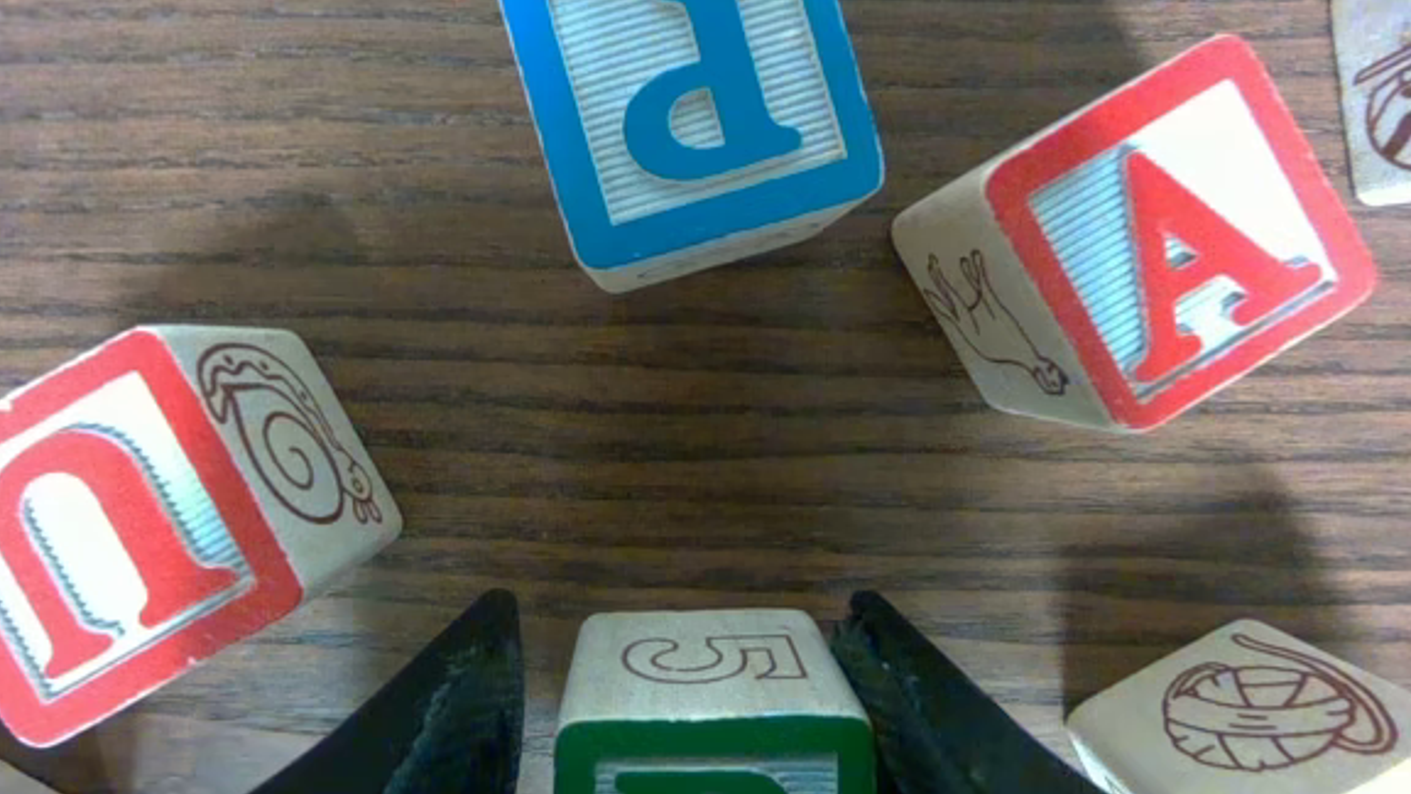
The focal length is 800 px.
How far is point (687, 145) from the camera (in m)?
0.072
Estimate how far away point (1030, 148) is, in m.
0.073
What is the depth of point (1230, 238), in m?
0.074
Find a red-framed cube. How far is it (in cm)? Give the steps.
Pixel: (1142, 253)
Endpoints: (1060, 123), (1214, 391)
Size in the image = √((1214 - 1060)² + (391 - 123)²) = 309 px
Real size ≈ 2.9 cm
Distance = focal length · real size / size in the image = 800 · 2.9 / 309 = 7.5 cm
